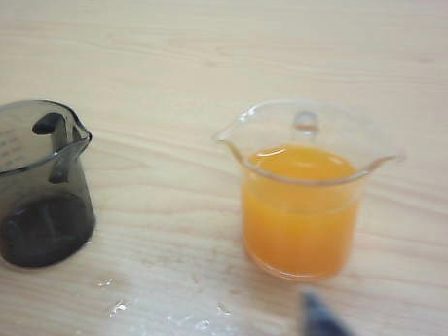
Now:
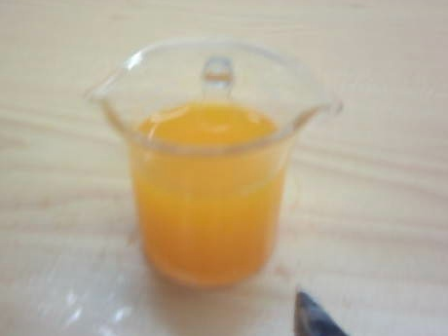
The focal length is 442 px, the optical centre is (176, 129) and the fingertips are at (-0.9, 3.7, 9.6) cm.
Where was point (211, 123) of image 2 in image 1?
[301, 160]
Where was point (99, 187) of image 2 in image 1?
[208, 202]
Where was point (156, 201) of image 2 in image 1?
[260, 214]
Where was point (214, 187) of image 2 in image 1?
[305, 208]
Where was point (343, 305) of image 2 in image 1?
[403, 304]
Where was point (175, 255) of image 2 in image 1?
[271, 255]
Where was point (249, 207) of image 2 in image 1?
[329, 226]
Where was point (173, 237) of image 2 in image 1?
[271, 241]
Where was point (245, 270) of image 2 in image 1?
[324, 271]
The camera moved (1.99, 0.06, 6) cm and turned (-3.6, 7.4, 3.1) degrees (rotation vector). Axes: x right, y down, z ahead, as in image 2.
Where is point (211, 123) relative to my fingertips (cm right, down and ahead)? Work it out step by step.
In image 1: (301, 160)
Lens distortion: small
Corrected for the turn = (301, 160) rotated by (3.6, -7.4, -3.1) degrees = (242, 127)
Parallax in x = 242 - 211 = 31 px
Pixels from centre = 242 - 176 = 66 px
Depth = (focal length * move right - pixels from centre * move ahead) / parallax = (442 * 1.99 - 66 * 6) / 31 = (879.58 - 396) / 31 = 483.58 / 31 = 15.6 cm
Right of the camera = (x - centre x) * depth / focal length = (211 - 176) * 15.6 / 442 = 1.2 cm
Down from the camera = (y - centre y) * depth / focal length = (123 - 129) * 15.6 / 442 = -0.2 cm
From the fingertips = (right, down, depth) - fingertips = (1.2, -0.2, 15.6) - (-0.9, 3.7, 9.6) = (2.1, -3.9, 6.0) cm
Between the fingers? no
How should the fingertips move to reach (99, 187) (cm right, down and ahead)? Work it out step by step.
In image 1: (208, 202)
Lens distortion: small
Corrected for the turn = (208, 202) rotated by (3.6, -7.4, -3.1) degrees = (154, 173)
Parallax in x = 154 - 99 = 55 px
Pixels from centre = 154 - 176 = -22 px
Depth = (focal length * move right - pixels from centre * move ahead) / parallax = (442 * 1.99 - (-22) * 6) / 55 = (879.58 - (-132)) / 55 = 1011.58 / 55 = 18.4 cm
Right of the camera = (x - centre x) * depth / focal length = (99 - 176) * 18.4 / 442 = -3.2 cm
Down from the camera = (y - centre y) * depth / focal length = (187 - 129) * 18.4 / 442 = 2.4 cm
From the fingertips = (right, down, depth) - fingertips = (-3.2, 2.4, 18.4) - (-0.9, 3.7, 9.6) = (-2.3, -1.3, 8.8) cm
Between the fingers? no
